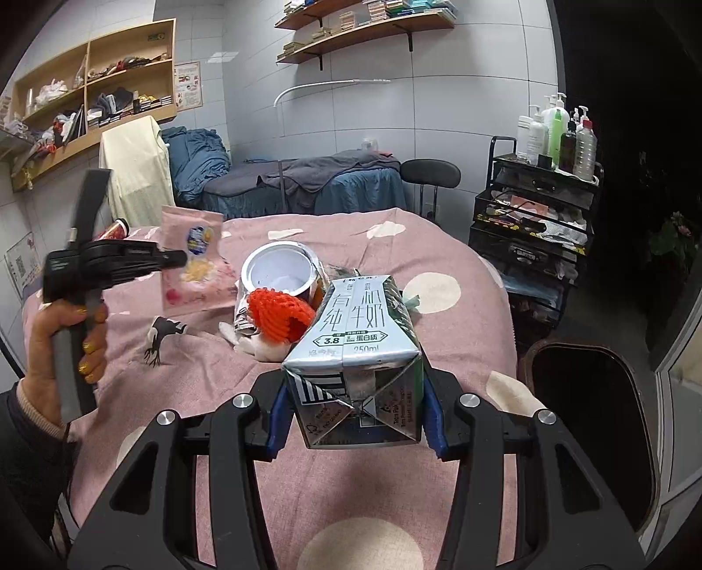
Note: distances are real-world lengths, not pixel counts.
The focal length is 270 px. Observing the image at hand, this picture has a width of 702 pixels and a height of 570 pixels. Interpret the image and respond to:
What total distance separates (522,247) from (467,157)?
29.87 inches

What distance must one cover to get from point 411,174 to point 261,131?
5.327 ft

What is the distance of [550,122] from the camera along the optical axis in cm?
57.2

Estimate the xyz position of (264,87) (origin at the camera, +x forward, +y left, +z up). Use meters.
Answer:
(1.767, 0.784, 1.685)

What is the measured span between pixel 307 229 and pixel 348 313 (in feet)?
1.318

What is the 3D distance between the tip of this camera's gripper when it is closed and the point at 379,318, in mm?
32

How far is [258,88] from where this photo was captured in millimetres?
1821

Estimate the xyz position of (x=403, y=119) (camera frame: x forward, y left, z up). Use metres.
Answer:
(1.228, -0.249, 0.869)

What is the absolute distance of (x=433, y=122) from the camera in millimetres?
1131

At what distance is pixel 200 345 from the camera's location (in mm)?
242

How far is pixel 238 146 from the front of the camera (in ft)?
7.951

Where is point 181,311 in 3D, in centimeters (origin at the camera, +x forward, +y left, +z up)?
(25.4, 19.4, -3.2)

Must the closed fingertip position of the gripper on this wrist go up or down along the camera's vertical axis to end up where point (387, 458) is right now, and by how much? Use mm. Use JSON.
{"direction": "down", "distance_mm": 74}

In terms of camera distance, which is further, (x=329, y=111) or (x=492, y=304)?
(x=329, y=111)

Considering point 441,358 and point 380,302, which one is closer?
point 380,302

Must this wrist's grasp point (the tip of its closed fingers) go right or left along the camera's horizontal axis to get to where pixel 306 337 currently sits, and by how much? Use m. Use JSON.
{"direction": "left", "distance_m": 0.020}

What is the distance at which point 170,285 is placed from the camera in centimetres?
24.3

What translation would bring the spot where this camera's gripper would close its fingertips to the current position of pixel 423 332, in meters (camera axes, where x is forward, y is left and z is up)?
(0.127, -0.065, -0.011)

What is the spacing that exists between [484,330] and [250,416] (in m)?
0.241

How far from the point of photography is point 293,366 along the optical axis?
0.084m

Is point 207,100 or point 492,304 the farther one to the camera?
point 207,100

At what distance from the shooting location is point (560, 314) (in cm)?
58.5

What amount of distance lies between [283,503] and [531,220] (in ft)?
2.221

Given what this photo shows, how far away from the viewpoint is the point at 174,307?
0.808ft

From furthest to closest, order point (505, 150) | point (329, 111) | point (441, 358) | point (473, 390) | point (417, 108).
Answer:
1. point (329, 111)
2. point (417, 108)
3. point (505, 150)
4. point (441, 358)
5. point (473, 390)

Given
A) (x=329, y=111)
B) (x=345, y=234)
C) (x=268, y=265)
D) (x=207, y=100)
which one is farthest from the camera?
(x=207, y=100)

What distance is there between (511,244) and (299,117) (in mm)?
1776
